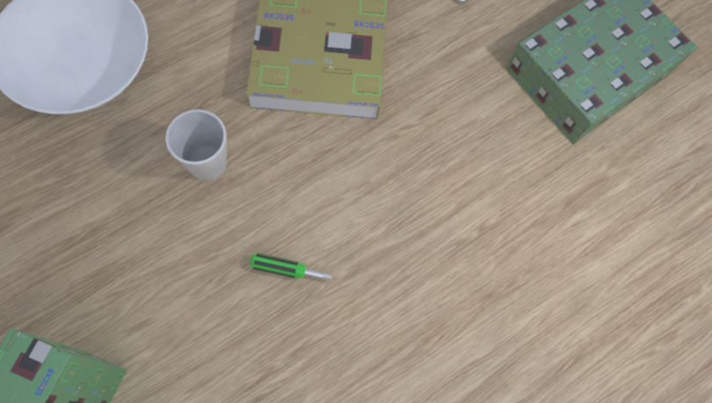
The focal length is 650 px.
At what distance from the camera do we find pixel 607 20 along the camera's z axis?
0.821m

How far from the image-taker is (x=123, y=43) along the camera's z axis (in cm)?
83.4

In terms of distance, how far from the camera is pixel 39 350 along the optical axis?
21.70 inches

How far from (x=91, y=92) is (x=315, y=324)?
0.406 meters

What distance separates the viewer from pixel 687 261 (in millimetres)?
790

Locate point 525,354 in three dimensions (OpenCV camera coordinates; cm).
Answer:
(19.5, 17.6, 74.3)

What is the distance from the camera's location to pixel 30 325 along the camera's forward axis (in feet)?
2.375

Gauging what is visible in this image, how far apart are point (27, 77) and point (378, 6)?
450 millimetres

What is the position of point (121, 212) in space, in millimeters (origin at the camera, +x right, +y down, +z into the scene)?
(-279, 13, 771)

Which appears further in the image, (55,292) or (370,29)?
(370,29)

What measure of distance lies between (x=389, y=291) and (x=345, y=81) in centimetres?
26.3

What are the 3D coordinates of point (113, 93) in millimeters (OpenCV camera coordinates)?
(-296, -132, 795)

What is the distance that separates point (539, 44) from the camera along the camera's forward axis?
80.4 centimetres

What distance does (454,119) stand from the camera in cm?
83.4

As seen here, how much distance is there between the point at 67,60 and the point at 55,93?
1.93 inches

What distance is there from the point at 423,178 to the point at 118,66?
414mm

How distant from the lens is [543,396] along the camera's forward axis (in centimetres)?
72.9

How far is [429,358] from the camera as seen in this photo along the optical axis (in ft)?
2.414

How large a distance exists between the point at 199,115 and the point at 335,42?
0.201 meters
